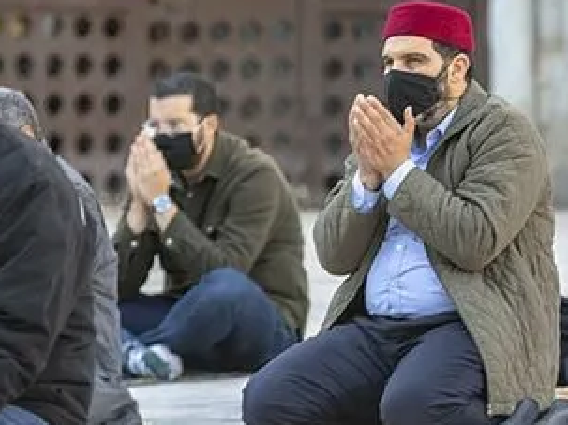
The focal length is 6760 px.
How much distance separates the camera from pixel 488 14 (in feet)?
136

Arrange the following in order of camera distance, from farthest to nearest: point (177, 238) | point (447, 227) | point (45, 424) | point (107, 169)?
point (107, 169), point (177, 238), point (447, 227), point (45, 424)

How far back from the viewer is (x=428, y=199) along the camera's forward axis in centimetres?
1831

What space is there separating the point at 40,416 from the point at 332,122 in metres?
26.3

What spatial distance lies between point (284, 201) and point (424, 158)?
5.18 meters

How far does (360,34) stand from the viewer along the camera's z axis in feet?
132

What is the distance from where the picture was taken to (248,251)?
78.2ft

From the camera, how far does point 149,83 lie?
3913 cm

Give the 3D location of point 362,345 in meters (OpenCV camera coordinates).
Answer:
(0.23, 0.38, 19.39)

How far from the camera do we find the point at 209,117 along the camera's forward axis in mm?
23734

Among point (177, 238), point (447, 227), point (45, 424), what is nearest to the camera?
point (45, 424)

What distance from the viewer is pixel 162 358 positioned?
23962 millimetres

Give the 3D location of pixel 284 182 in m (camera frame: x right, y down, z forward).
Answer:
(0.00, -0.11, 24.25)

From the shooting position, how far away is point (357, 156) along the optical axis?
737 inches

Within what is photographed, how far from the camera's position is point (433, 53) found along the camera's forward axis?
18.7 metres

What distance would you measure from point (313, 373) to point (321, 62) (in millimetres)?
20829

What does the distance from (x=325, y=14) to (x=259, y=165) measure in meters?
16.2

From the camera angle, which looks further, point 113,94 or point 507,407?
point 113,94

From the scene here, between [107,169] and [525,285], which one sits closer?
[525,285]

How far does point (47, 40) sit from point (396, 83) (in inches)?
779

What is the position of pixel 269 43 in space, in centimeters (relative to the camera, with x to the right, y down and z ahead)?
(-9, -100, 3996)

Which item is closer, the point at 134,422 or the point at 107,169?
the point at 134,422

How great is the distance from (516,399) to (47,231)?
5435 mm
